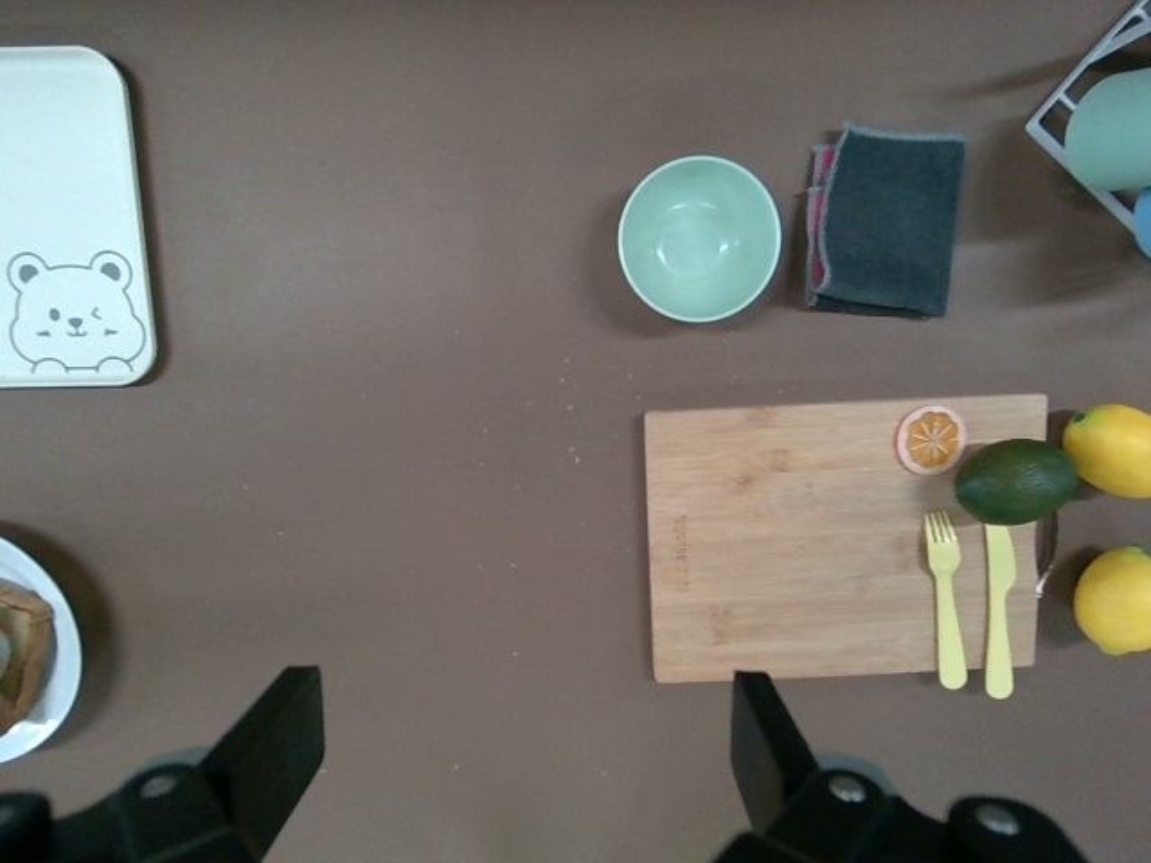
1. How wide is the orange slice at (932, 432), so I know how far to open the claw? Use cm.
About 5.7 centimetres
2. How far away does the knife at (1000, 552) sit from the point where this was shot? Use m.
About 0.577 metres
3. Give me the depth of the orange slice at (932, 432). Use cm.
About 56.3 centimetres
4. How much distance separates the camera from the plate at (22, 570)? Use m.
About 0.590 metres
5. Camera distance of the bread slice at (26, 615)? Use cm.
About 58.9 centimetres
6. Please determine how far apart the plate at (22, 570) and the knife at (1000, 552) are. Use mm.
About 830 millimetres
